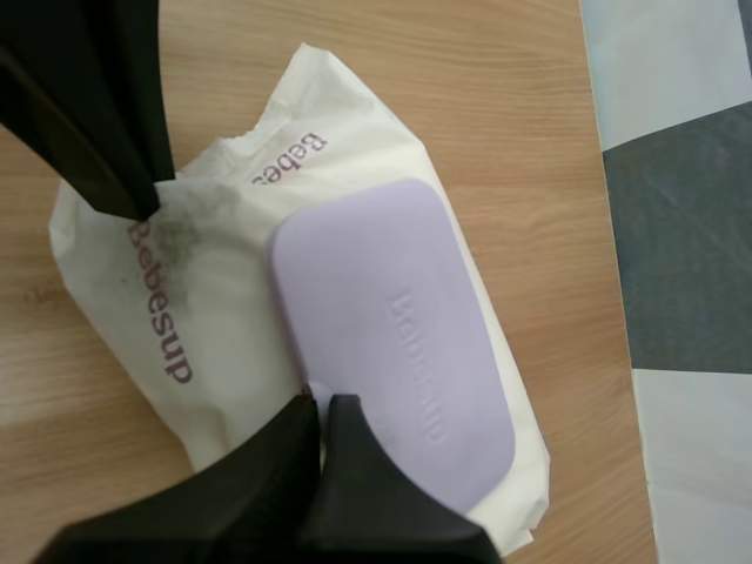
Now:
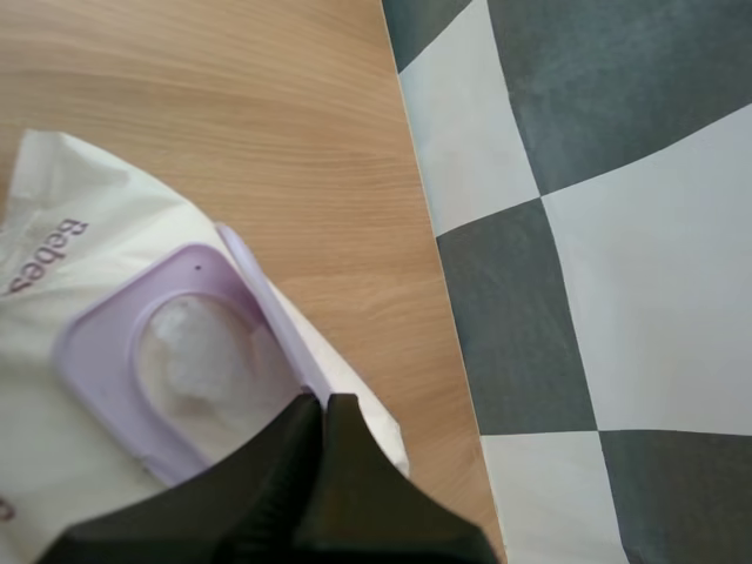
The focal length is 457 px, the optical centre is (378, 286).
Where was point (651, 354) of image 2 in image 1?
out of view
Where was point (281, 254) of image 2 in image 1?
[448, 161]
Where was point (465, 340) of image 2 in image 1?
[626, 267]
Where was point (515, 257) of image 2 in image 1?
[704, 175]
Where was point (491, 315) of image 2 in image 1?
[662, 241]
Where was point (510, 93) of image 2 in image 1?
out of view
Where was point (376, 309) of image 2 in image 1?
[537, 226]
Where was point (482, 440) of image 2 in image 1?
[633, 373]
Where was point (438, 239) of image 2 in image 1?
[606, 153]
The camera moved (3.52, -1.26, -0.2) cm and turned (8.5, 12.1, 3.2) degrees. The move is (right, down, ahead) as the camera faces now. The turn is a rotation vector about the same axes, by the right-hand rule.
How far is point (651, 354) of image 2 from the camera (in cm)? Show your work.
Same point in image 1: out of view, so can't triangulate
Depth by eye ≈ 24.5 cm
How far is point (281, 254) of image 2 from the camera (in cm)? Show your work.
Same point in image 1: (448, 161)
Lens distortion: small
With the camera's turn undone = (448, 161) rotated by (-8.5, -12.1, -3.2) degrees = (345, 232)
Parallax in x = 345 − 281 = 64 px
Pixels from centre = 345 − 378 = -33 px
Depth = (focal length × move right − pixels from centre × move ahead) / parallax = (457 × 3.52 − (-33) × (-0.2)) / 64 = (1608.64 − 6.6) / 64 = 1602.04 / 64 = 25.0 cm
